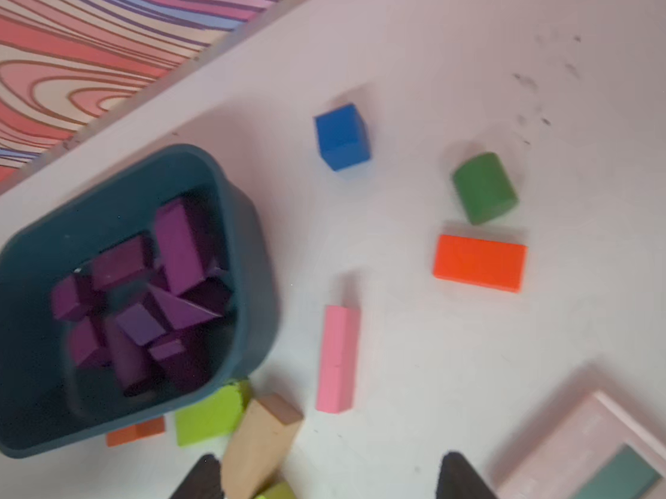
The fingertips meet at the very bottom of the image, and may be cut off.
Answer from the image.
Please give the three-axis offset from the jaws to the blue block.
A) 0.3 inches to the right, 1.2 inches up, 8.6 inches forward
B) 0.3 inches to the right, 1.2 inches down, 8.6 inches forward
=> A
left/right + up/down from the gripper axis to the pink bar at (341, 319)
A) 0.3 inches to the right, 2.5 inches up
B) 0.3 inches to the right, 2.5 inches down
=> B
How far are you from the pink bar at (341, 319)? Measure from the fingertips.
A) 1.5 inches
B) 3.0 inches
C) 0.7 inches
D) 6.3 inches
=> D
